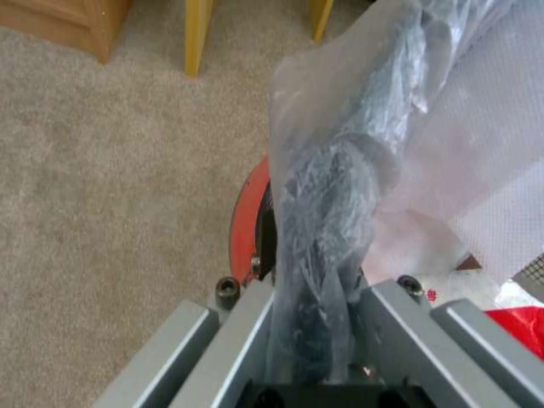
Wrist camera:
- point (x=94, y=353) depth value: 14.1 in
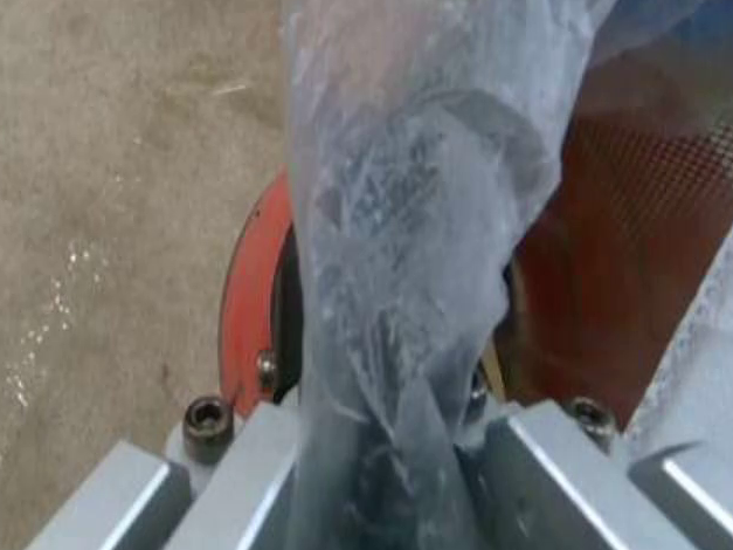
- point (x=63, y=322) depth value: 19.0 in
